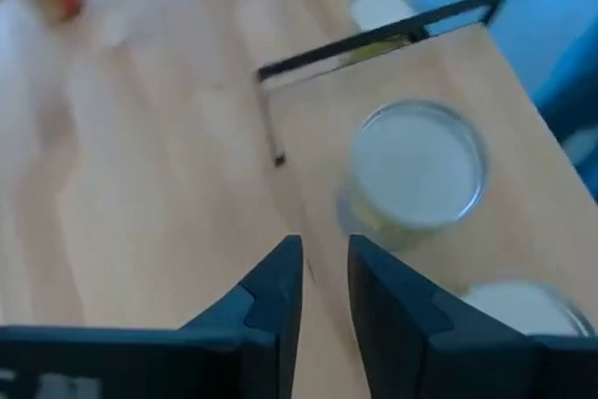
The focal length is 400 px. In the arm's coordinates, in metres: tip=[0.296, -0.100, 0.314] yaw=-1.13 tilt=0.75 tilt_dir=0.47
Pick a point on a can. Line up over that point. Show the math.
Can: pixel (417, 168)
Going straight down, the gripper lands at: (307, 324)
Gap right in the image ≈ 0.054 m
Gap up in the image ≈ 0.060 m
Image right, in the arm's axes = (cos(yaw), sin(yaw)) = (cos(-1.13), sin(-1.13)) = (0.427, -0.904)
Image up, in the arm's axes = (-sin(yaw), cos(yaw)) = (0.904, 0.427)
Move = gap right × image right + gap up × image up = 0.054 × (0.427, -0.904) + 0.060 × (0.904, 0.427) = (0.077, -0.023) m
Target = tip + move = (0.296, -0.100) + (0.077, -0.023) = (0.373, -0.123) m
Length of the move = √(0.077² + (-0.023)²) = 0.080 m
Lined up before moving (within 0.02 m)? 0.080 ≥ 0.02, so no
